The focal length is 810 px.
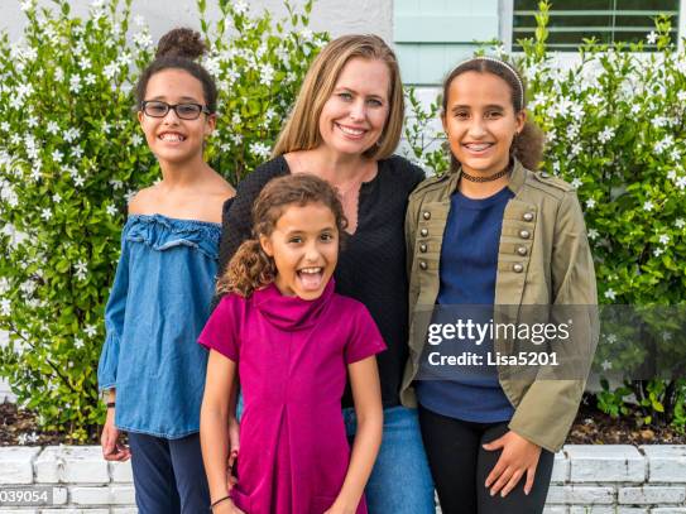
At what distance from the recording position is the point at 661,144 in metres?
3.40

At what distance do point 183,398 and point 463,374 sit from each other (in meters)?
0.78

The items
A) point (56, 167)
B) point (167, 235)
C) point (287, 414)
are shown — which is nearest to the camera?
point (287, 414)

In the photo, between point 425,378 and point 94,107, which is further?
point 94,107

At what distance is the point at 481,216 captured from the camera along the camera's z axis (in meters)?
2.12

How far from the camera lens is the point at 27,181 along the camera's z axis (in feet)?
11.2

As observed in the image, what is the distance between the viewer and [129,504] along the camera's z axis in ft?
11.1

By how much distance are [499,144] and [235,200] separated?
0.72 metres

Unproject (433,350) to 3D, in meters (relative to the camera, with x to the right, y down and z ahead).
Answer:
(0.24, 0.25, 2.15)

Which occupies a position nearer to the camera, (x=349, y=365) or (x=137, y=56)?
(x=349, y=365)

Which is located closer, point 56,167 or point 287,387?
point 287,387

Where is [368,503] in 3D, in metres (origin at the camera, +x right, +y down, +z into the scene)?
(0.07, 0.67, 2.20)

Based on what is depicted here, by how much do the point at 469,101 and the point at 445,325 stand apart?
58 centimetres

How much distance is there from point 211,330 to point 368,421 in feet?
1.50

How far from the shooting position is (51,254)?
348cm

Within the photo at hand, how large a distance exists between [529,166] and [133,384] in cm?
128

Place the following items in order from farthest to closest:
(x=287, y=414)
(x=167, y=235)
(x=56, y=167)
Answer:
(x=56, y=167), (x=167, y=235), (x=287, y=414)

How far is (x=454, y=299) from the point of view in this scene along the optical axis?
6.91ft

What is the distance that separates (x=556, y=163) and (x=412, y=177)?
1.35 meters

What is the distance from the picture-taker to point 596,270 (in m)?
3.58

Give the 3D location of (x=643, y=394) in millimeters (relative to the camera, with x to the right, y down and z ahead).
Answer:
(1397, 640, 3778)

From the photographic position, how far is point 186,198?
241 cm

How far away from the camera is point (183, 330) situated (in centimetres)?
228
